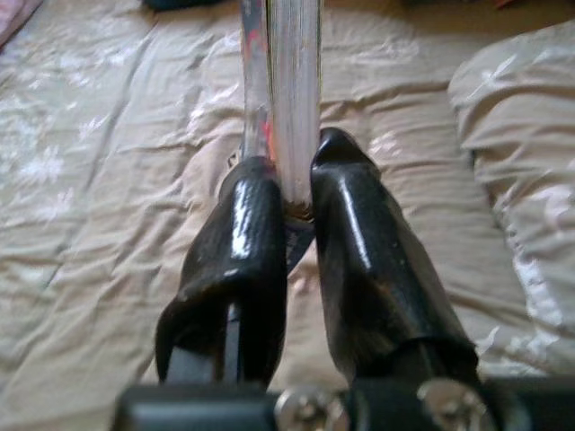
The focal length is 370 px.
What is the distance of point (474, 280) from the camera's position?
0.385 m

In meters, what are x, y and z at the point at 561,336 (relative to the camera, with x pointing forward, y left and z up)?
(0.305, -0.236, -0.104)

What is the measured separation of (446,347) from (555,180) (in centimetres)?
37.2

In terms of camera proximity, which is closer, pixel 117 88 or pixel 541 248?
pixel 541 248

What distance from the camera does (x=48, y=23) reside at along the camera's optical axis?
2.966 ft

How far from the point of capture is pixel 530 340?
0.333 metres

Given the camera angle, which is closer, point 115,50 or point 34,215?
point 34,215

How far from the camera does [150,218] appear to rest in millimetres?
491

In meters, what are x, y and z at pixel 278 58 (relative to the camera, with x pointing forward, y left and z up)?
(0.081, 0.001, 0.035)

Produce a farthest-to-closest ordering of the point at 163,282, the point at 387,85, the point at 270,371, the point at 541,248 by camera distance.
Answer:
the point at 387,85 > the point at 163,282 > the point at 541,248 > the point at 270,371

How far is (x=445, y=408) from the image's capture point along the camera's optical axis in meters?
0.054

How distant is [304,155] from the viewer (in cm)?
8.4

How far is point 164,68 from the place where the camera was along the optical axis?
2.394 feet

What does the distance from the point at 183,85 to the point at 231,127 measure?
169mm

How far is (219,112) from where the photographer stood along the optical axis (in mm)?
625

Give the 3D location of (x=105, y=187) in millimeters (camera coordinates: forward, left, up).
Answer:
(540, 265, 39)

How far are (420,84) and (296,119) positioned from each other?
0.608m

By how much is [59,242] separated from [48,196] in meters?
0.101

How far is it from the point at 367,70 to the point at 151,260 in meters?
0.495

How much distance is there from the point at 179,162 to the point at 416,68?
44.4cm

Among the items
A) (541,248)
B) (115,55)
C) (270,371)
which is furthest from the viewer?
(115,55)

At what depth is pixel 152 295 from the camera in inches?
16.44

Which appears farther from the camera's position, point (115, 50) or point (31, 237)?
point (115, 50)
